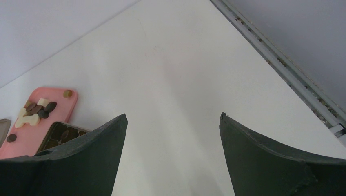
Is the tool tip left of the tin @ (x=61, y=132)? True or false? Answer: False
How far should I advance the hand so its fingertips are level with the tin @ (x=61, y=132)? Answer: 13.0 cm
